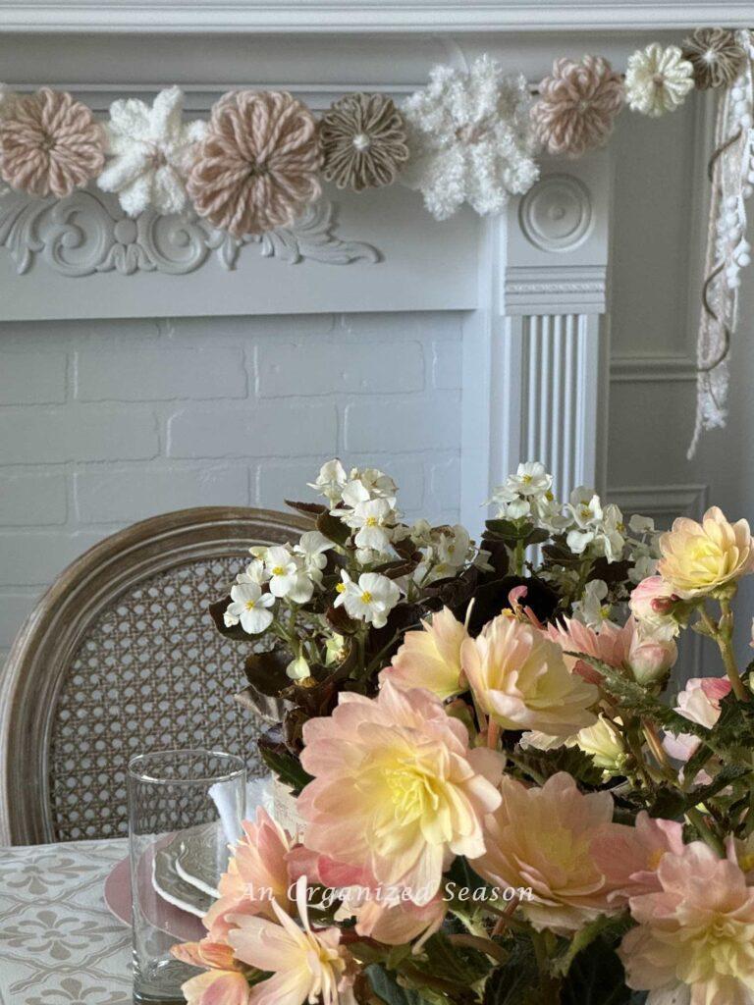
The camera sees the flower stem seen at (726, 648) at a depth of 115.4 cm.
